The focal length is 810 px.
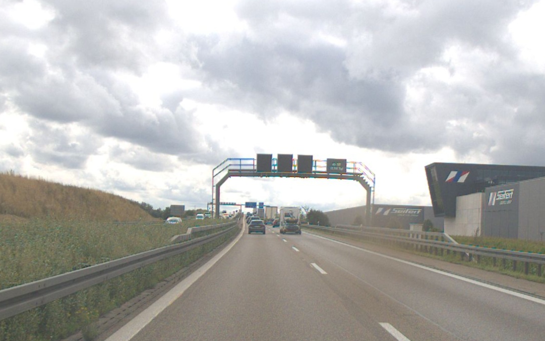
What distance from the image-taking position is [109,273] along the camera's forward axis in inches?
547

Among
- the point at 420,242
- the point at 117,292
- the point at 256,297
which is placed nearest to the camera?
the point at 117,292

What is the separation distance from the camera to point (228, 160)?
73.7 metres

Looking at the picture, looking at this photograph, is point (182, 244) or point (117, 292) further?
point (182, 244)

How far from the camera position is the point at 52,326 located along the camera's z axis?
9973mm

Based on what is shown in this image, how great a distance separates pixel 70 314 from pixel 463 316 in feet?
21.6

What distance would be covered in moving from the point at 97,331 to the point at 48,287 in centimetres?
107

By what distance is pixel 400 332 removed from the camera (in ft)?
37.9

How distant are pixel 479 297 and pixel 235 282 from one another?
640 cm

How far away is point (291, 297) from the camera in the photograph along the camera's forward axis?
16.8 meters

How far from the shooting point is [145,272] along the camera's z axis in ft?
58.5

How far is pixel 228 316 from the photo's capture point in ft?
43.7

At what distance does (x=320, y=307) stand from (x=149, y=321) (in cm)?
356

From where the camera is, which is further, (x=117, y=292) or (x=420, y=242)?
(x=420, y=242)

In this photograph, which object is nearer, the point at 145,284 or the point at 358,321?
the point at 358,321

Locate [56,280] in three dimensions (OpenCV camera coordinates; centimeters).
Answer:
(-267, 130, 1005)

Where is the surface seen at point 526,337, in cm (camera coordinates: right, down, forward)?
(354, 222, 1118)

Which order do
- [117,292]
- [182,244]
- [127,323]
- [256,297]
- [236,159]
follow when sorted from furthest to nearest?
[236,159] > [182,244] > [256,297] > [117,292] > [127,323]

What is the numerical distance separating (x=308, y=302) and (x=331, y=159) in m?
58.2

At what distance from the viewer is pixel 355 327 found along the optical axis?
12113mm

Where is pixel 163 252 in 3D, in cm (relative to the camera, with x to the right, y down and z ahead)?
(-277, 198, 2060)

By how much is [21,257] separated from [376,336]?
16.0 feet

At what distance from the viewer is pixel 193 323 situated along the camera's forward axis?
12286 mm
